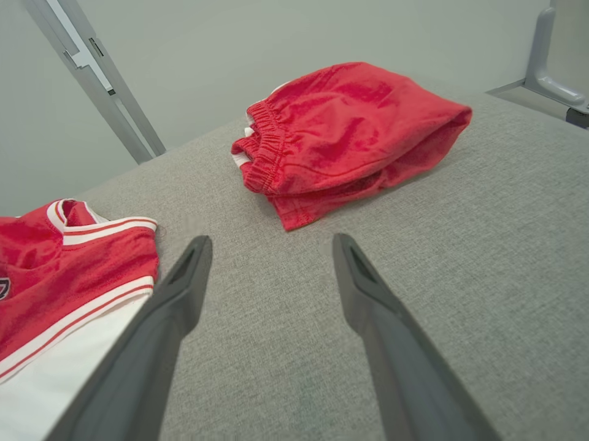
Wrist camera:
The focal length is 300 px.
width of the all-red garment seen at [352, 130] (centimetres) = 15
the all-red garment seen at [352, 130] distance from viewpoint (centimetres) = 22
